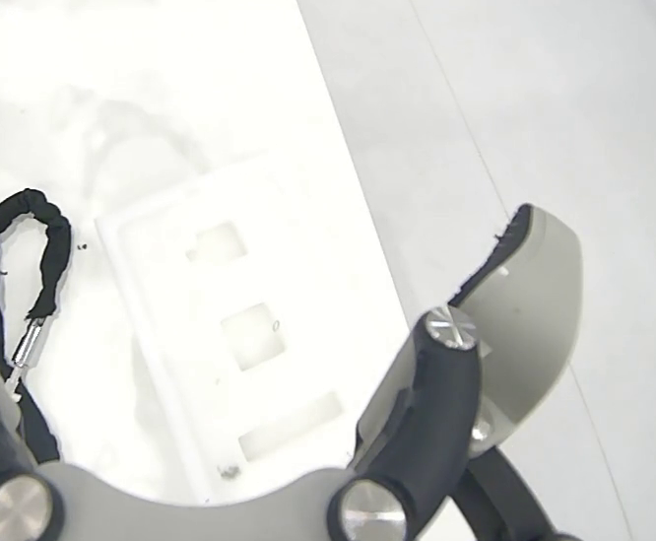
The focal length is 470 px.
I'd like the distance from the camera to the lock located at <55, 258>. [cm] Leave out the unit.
41.2
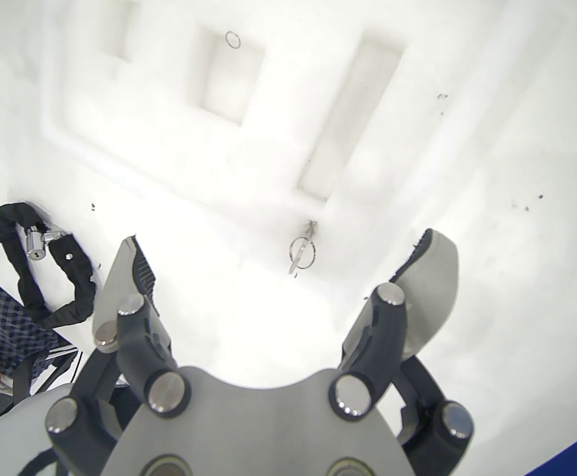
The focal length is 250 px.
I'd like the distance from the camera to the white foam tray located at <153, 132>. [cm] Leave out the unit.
18.7
